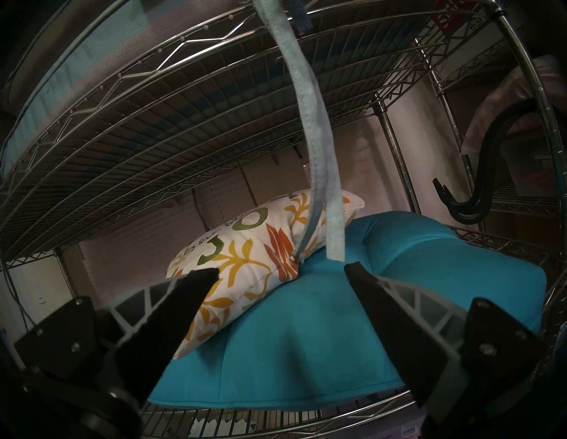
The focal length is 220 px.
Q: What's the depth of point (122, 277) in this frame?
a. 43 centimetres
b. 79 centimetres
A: b
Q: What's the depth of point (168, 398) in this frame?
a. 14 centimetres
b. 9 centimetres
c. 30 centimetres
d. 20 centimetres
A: d
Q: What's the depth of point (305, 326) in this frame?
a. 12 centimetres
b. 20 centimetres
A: b
